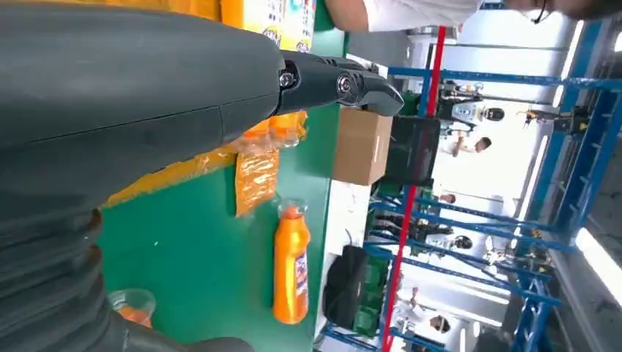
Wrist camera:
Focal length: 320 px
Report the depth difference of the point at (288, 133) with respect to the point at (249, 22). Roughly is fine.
144 mm.
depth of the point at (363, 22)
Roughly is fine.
706 mm.
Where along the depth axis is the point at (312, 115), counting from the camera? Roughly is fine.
762 mm.
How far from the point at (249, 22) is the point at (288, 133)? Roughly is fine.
193 mm.
